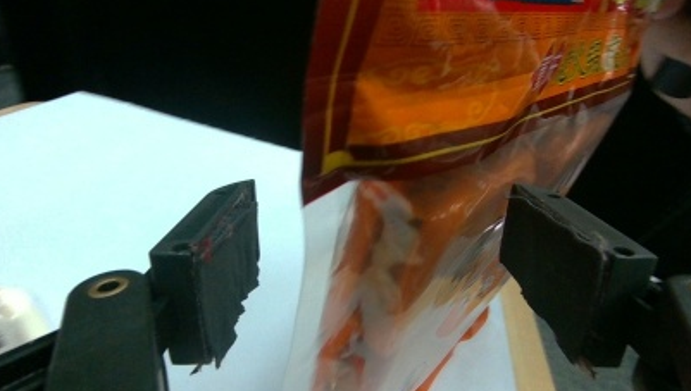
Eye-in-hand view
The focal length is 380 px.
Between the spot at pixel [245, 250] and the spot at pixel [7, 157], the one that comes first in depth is the spot at pixel [245, 250].
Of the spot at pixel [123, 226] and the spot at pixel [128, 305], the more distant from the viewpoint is the spot at pixel [123, 226].
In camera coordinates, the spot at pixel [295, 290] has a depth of 25.8 cm.
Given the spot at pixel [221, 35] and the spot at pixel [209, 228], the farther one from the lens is the spot at pixel [221, 35].
